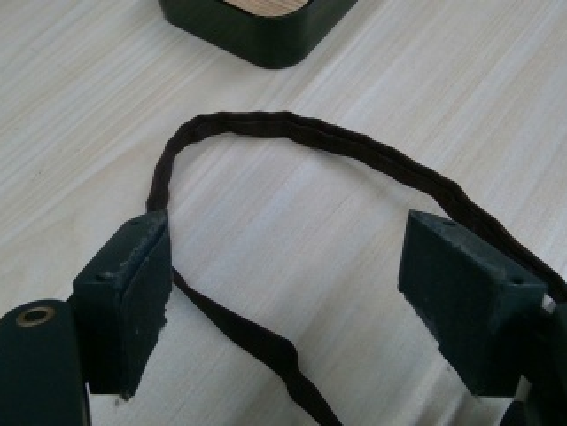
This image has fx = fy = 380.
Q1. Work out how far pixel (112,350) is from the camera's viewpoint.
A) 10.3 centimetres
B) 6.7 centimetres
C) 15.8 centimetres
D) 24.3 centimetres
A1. B) 6.7 centimetres

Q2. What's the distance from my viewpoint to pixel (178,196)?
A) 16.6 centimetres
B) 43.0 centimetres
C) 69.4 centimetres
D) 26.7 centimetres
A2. A) 16.6 centimetres

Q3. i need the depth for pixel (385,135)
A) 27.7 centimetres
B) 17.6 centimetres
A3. B) 17.6 centimetres

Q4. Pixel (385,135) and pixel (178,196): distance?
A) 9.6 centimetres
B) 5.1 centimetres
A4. A) 9.6 centimetres

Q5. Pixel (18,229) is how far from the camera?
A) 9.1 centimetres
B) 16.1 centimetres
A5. B) 16.1 centimetres

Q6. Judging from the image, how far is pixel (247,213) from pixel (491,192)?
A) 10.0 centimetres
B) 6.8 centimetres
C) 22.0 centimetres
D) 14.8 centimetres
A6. A) 10.0 centimetres

